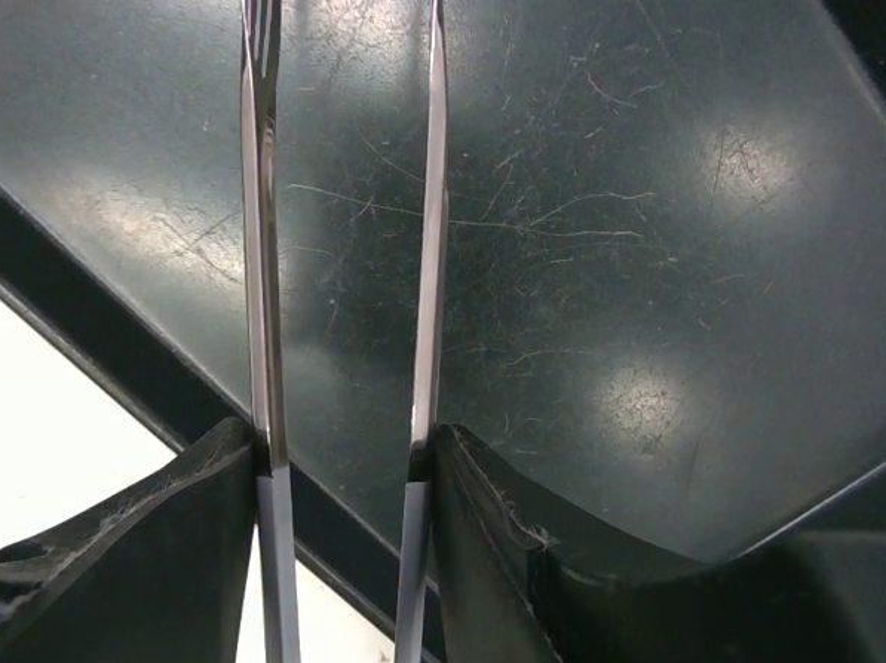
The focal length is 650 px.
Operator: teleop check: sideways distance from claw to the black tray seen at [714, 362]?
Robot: 12.5 centimetres to the right.
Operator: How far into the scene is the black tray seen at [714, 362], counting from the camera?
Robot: Approx. 21.6 centimetres.
